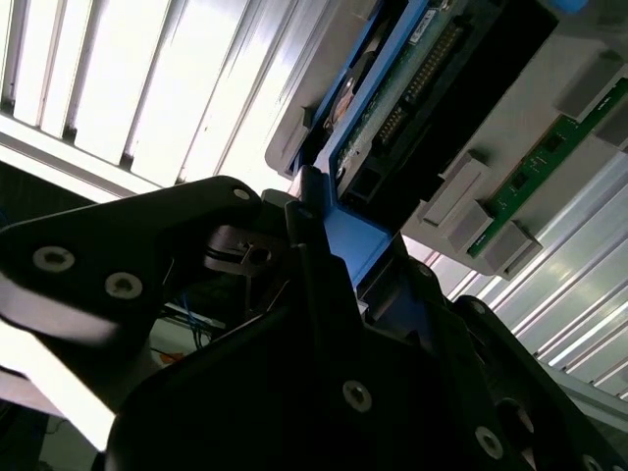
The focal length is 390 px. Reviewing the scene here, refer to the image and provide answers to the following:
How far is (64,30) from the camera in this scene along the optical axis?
0.230m

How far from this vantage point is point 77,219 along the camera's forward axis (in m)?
0.078

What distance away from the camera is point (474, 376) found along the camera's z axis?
7.9 centimetres

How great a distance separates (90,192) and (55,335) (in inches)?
9.93

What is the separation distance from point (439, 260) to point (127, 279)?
276 mm

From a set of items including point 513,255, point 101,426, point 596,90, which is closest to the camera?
point 101,426

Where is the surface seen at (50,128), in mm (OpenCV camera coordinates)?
(-178, -71, 260)

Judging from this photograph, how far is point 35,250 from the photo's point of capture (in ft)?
0.221

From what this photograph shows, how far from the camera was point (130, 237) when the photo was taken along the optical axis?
3.11 inches

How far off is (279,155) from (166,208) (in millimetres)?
172

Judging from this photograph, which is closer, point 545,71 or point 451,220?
point 545,71

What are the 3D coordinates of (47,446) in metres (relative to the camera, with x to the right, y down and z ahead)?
(-1.179, 0.948, 1.706)

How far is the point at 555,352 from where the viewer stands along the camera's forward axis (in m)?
0.367

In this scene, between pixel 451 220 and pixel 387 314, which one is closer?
pixel 387 314

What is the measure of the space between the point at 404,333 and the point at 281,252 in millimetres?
41

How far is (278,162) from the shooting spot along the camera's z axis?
0.259m

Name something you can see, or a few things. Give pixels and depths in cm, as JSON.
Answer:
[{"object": "blue carrier", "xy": [355, 235], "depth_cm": 12.3}]

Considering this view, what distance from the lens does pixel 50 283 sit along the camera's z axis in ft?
0.208
